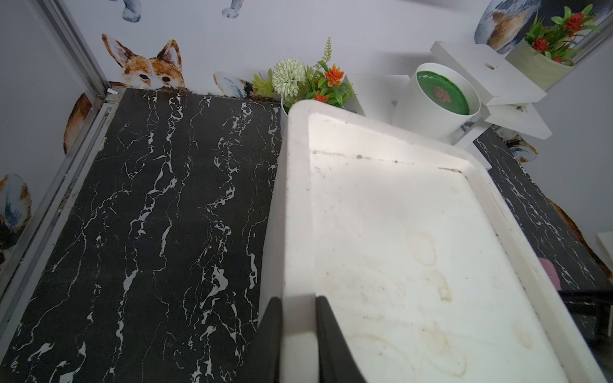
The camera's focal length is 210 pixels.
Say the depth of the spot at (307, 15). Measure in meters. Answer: 0.457 meters
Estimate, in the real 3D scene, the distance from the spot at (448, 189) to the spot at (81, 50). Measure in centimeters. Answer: 66.5 centimeters
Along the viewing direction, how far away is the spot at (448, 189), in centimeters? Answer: 19.6 centimeters
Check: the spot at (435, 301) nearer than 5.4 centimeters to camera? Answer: no
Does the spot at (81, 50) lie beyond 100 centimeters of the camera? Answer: no
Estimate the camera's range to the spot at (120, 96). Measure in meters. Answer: 0.475 meters
